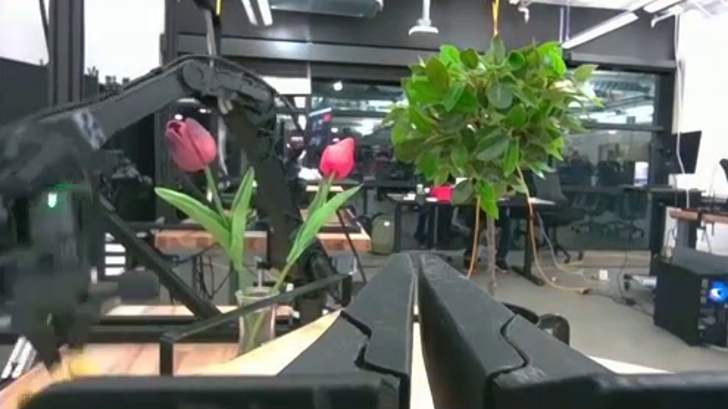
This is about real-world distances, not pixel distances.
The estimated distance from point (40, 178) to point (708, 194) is 417 centimetres.
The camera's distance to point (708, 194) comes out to 347 centimetres.
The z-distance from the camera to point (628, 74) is 507 centimetres.
